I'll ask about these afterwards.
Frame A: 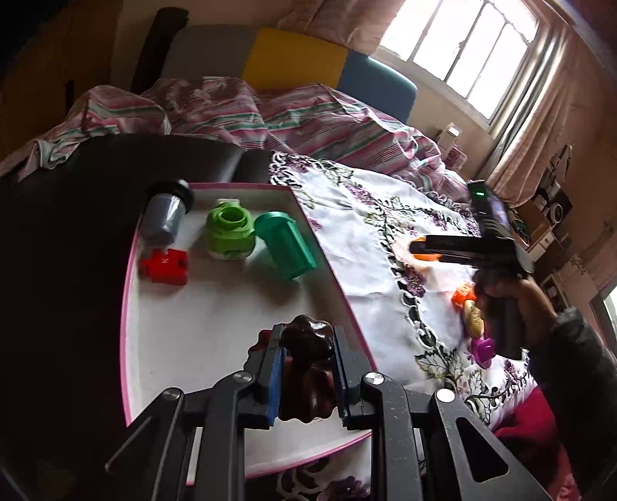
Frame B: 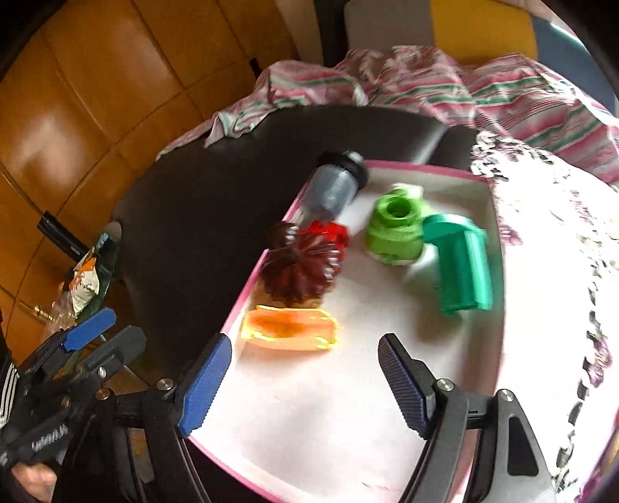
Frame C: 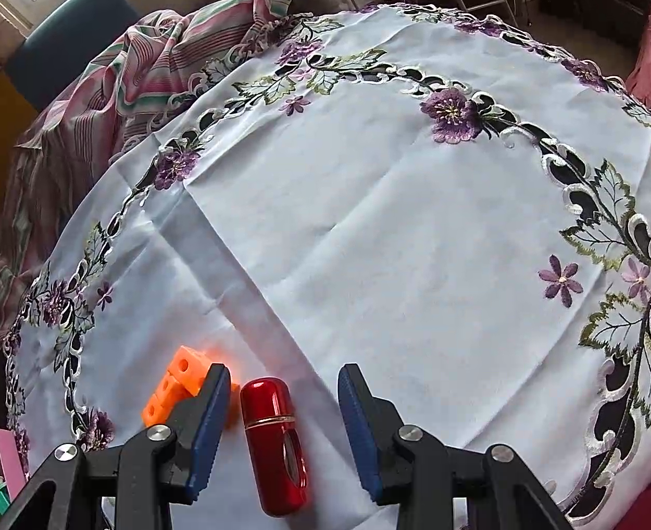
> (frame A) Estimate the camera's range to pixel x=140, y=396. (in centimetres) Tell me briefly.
Pixel x=140, y=396 has a depth from the camera of 12.7 centimeters.
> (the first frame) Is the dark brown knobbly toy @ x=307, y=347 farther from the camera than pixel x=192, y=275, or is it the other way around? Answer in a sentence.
Depth comparison of the dark brown knobbly toy @ x=307, y=347 and pixel x=192, y=275: the farther is pixel x=192, y=275.
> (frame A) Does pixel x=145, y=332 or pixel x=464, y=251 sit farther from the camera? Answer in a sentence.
From the camera's viewpoint, the farther of pixel x=145, y=332 and pixel x=464, y=251 is pixel x=464, y=251.
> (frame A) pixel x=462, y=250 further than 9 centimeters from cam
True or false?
True.
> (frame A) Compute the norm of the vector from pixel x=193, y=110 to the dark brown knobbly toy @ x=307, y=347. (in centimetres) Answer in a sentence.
The distance of pixel x=193, y=110 from the dark brown knobbly toy @ x=307, y=347 is about 70.6 centimeters.
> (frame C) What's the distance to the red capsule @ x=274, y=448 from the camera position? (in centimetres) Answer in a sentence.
The picture puts the red capsule @ x=274, y=448 at a depth of 13.1 centimeters.
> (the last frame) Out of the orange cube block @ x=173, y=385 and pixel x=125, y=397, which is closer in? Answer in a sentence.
When the orange cube block @ x=173, y=385 and pixel x=125, y=397 are compared by distance to the camera, the closer is the orange cube block @ x=173, y=385.
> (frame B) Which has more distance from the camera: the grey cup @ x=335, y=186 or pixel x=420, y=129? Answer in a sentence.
As for pixel x=420, y=129 and the grey cup @ x=335, y=186, the farther away is pixel x=420, y=129.
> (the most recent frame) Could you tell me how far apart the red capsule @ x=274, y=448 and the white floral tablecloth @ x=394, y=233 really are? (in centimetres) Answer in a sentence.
A string stretched from the red capsule @ x=274, y=448 to the white floral tablecloth @ x=394, y=233 would measure 13.5 centimeters.
